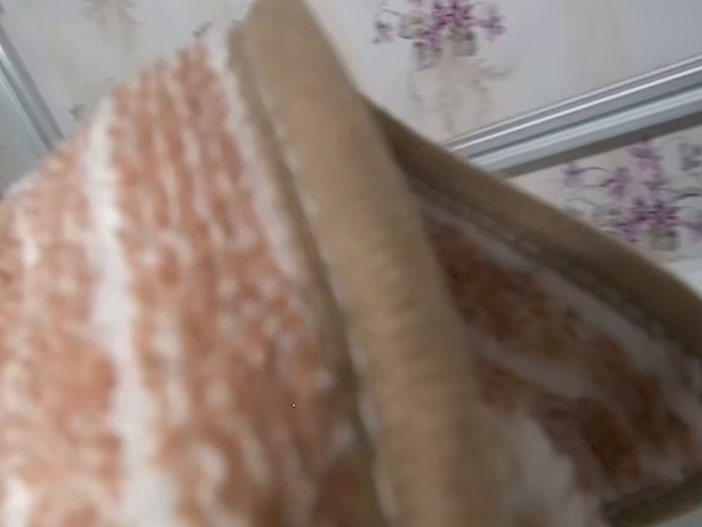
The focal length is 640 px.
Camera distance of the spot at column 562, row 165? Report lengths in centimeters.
The camera is 61.2 centimeters from the spot at column 562, row 165.

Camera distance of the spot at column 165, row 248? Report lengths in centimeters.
The camera is 6.0 centimeters from the spot at column 165, row 248.

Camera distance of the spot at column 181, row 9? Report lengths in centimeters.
The camera is 69.3 centimeters from the spot at column 181, row 9.

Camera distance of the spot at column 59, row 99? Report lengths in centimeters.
The camera is 82.2 centimeters from the spot at column 59, row 99.

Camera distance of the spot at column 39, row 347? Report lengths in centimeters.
The camera is 5.8 centimeters from the spot at column 39, row 347.

